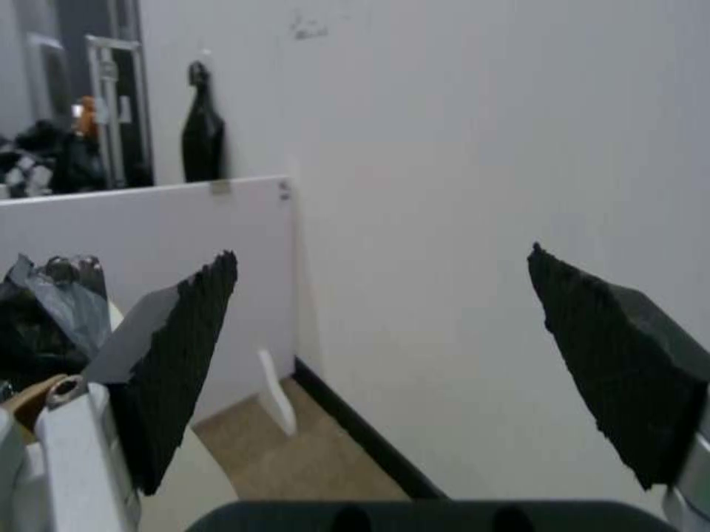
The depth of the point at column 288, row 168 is 87.6cm.
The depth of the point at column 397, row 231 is 64.3cm.
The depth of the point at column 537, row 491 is 51.1cm.
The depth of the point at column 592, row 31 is 39.5cm.
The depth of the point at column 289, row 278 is 88.8cm.
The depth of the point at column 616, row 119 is 38.8cm.
